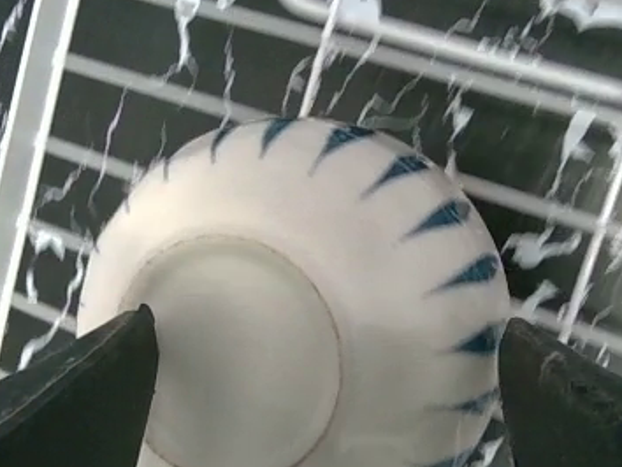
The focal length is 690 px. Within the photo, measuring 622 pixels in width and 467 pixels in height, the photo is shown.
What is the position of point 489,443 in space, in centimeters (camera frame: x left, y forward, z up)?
(-5.8, 22.1, -6.8)

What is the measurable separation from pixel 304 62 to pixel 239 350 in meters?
0.131

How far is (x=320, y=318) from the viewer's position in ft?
0.438

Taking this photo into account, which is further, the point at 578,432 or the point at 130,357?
the point at 130,357

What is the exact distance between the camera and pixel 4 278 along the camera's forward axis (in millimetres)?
284

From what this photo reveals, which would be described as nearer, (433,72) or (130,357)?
(130,357)

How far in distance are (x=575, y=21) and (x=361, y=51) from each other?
0.069m

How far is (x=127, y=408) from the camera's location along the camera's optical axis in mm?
129

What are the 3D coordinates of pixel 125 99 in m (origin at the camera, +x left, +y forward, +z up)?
(0.070, 0.264, 0.051)

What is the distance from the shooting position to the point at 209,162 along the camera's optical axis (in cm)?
15.0

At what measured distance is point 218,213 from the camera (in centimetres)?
14.3

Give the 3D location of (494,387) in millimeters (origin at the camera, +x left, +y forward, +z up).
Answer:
(-40, 147, -33)

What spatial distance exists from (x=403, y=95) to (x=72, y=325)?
156 millimetres

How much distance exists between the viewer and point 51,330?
0.277 meters

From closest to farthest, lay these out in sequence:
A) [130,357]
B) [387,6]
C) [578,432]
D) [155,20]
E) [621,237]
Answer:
[578,432] < [130,357] < [621,237] < [387,6] < [155,20]

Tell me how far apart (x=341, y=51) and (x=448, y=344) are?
13.0cm

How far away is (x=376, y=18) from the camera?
0.231 metres

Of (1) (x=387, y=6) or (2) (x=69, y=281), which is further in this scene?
(2) (x=69, y=281)

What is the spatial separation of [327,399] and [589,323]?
0.113 metres

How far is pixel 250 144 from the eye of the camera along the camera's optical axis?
15.0 centimetres

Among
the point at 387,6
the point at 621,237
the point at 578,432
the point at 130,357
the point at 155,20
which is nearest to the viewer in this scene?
the point at 578,432

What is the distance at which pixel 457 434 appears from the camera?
14.2 centimetres
